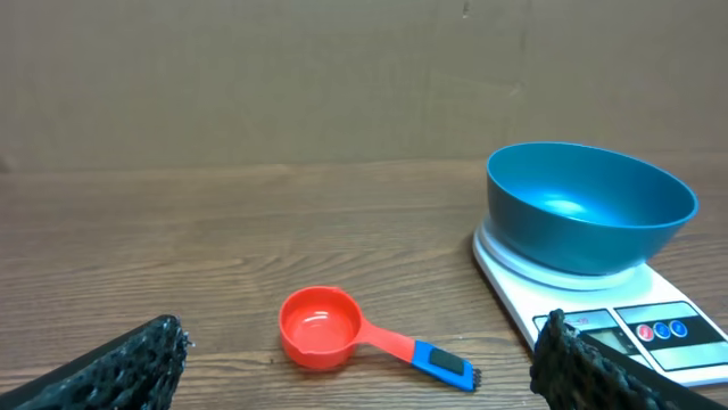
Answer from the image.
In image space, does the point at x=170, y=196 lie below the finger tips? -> No.
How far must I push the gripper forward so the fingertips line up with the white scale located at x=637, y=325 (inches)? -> About 6 in.
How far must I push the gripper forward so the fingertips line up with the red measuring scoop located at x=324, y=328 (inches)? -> About 6 in.
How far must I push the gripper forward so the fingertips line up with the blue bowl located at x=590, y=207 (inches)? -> About 11 in.
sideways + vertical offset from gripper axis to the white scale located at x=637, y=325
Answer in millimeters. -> The alignment correction needed for the white scale located at x=637, y=325 in the end effector's frame is 216 mm to the right and 140 mm down.
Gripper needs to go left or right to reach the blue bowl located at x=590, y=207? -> From what I can see, right.
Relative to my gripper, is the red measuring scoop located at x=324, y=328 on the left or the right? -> My answer: left.
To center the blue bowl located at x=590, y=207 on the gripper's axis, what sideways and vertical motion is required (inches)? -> The in-plane displacement from the gripper axis to the blue bowl located at x=590, y=207 amounts to 9 in to the right and 4 in down.
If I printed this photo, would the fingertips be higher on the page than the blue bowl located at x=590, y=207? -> No.
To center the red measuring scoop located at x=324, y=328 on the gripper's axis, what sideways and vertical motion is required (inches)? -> Go 1 in to the left and 6 in down.
